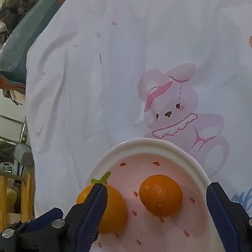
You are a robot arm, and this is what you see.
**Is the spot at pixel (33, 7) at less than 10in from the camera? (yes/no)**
no

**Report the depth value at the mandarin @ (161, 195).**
about 6.2in

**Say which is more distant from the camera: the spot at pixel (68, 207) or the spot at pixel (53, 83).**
the spot at pixel (53, 83)

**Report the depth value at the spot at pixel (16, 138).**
about 86.6in

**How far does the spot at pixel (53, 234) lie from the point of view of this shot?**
about 2.7in

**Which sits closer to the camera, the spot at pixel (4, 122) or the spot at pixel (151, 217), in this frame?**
the spot at pixel (151, 217)

